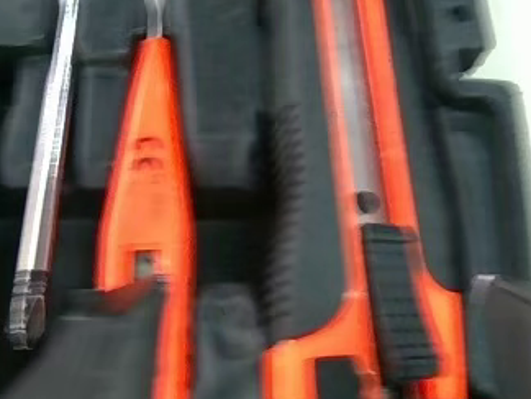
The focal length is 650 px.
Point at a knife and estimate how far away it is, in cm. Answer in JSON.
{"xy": [351, 166], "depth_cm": 13.3}
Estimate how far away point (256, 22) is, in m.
0.151
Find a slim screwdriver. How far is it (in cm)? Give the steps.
Pixel: (145, 245)
Edge pixels: (97, 263), (195, 263)
Apparent size = 195 - 97 = 98 px
Actual size ~ 1.9 cm
Distance = focal length * actual size / apparent size = 650 * 1.9 / 98 = 12.6 cm
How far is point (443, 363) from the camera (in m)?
0.121
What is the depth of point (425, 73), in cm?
14.8
